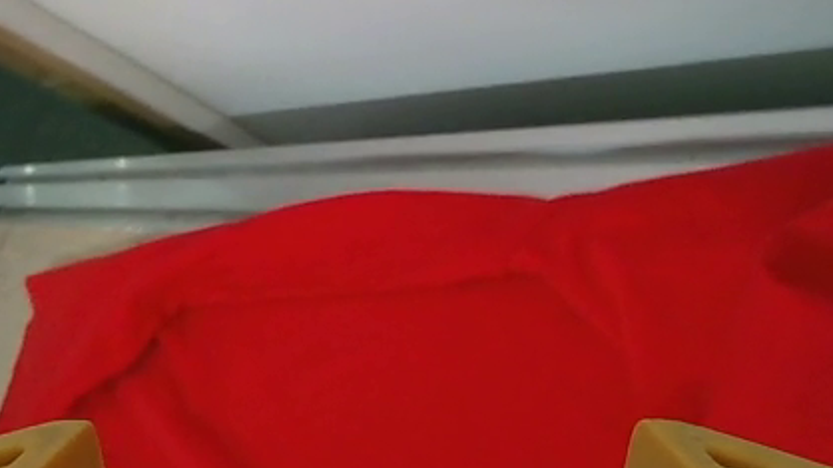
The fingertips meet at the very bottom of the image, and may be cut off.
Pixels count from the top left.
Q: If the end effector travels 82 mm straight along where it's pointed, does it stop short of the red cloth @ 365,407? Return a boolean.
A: true
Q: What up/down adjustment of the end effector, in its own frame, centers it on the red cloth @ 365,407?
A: 156 mm down
